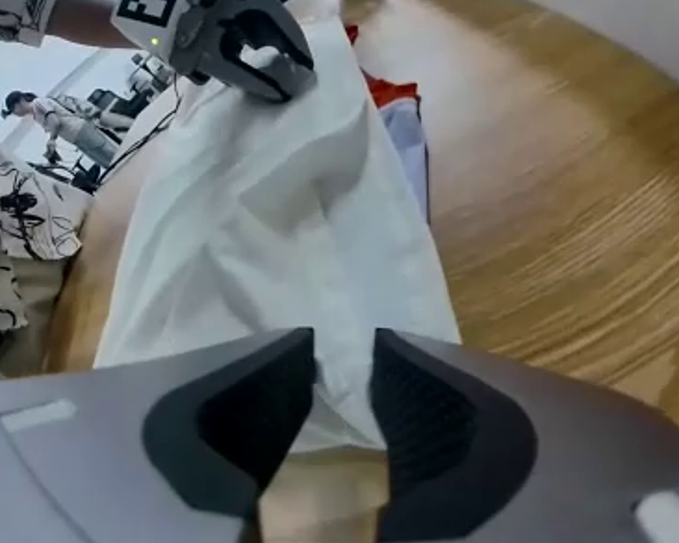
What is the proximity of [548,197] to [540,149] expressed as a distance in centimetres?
3.0

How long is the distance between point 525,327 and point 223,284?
0.16 meters

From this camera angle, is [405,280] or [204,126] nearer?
[405,280]

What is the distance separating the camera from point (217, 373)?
0.07m

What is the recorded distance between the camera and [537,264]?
10.6 centimetres

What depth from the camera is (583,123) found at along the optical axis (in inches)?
4.17

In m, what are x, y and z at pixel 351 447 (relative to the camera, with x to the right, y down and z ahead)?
(0.005, 0.076, 0.117)

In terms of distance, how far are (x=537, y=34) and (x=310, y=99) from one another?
19.7 cm

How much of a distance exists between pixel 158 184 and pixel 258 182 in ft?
0.54

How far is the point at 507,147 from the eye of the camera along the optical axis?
12.6cm

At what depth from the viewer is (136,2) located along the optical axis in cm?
14.0

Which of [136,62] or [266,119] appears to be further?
[136,62]

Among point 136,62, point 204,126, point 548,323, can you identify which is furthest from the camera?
point 136,62

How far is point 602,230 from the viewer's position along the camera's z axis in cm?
9.4

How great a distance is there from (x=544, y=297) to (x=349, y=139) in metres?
0.15

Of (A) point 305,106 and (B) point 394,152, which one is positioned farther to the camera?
(A) point 305,106

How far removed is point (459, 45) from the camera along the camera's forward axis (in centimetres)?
16.5

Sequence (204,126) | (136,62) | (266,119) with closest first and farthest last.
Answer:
(266,119), (204,126), (136,62)

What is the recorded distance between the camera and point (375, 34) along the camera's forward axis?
0.23 metres

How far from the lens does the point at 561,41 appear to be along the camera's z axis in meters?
0.12

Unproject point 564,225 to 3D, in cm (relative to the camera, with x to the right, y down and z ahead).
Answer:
(10.0, -1.5, 10.3)

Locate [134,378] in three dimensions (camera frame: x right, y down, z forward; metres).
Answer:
(-0.051, 0.030, 0.064)

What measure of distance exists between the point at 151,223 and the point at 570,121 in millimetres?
345
